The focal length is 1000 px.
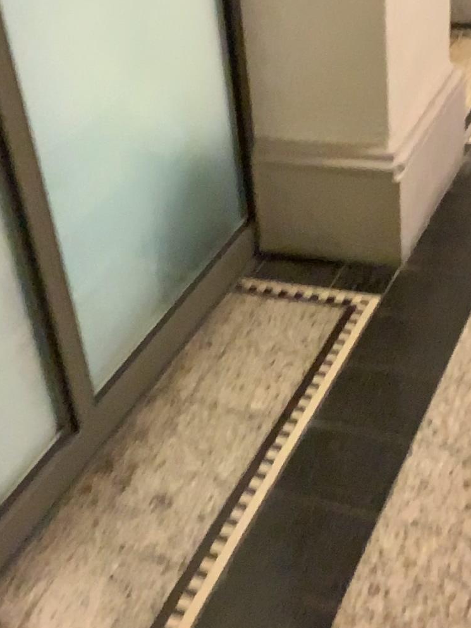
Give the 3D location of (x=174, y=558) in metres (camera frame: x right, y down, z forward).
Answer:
(-0.10, 0.41, 1.70)

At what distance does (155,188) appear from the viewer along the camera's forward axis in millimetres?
2063

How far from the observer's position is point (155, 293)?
7.03 ft

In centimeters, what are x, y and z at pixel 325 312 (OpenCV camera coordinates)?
(21, 0, 228)

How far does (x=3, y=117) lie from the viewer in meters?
1.54

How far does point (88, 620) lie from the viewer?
1611 mm

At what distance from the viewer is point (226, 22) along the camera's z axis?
222 centimetres

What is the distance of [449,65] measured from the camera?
3.08 m

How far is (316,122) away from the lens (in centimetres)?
227

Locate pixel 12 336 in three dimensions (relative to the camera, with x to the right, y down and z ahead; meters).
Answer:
(-0.37, 0.04, 1.67)

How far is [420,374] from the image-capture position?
2.05m

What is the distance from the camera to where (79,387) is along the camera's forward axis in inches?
72.9

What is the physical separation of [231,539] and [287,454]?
0.76 feet
